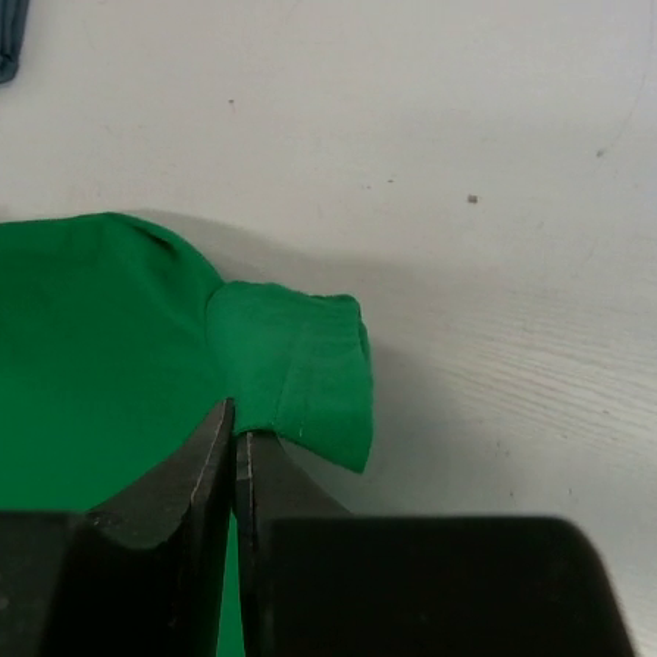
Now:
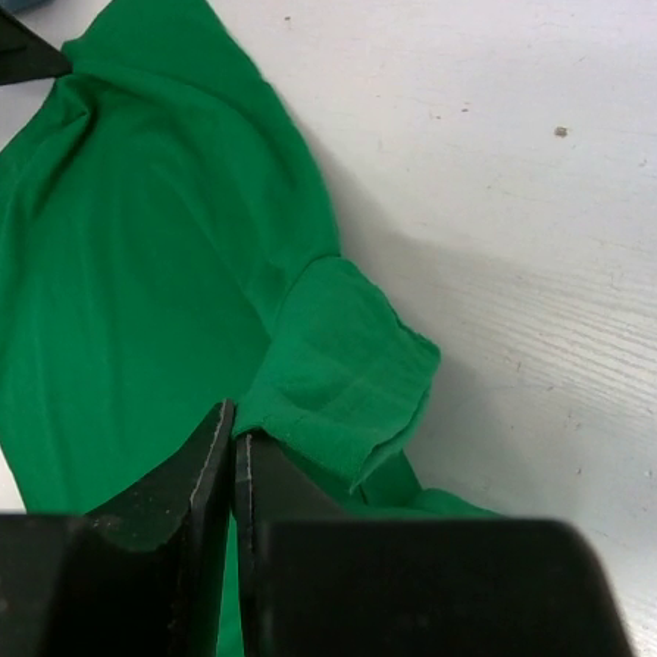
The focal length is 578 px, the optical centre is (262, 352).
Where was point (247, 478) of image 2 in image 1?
on the gripper
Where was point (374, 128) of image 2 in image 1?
[313, 197]
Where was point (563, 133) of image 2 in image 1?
[475, 200]
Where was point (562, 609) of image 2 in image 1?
on the gripper
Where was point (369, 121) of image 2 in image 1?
[309, 191]
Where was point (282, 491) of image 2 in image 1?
on the gripper
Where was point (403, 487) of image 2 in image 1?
hidden
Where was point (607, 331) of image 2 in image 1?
[524, 369]
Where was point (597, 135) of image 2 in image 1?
[502, 202]
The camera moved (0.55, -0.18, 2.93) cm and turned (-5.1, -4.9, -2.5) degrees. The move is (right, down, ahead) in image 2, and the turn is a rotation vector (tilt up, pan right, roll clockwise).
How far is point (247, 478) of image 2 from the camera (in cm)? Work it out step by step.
In image 1: it moves with the camera, so can't triangulate
Estimated depth ≈ 9.6 cm
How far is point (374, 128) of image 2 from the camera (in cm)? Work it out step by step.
In image 1: (313, 197)
Lens distortion: small
Without the rotation = (313, 197) rotated by (5.1, 4.9, 2.5) degrees = (374, 142)
Shift in y = 142 - 128 = 14 px
Pixels from centre = 142 - 352 = -210 px
Depth = (focal length · move down - pixels from centre · move ahead) / shift = (578 · (-0.18) - (-210) · 2.93) / 14 = (-104.04 - (-615.3)) / 14 = 511.26 / 14 = 36.5 cm
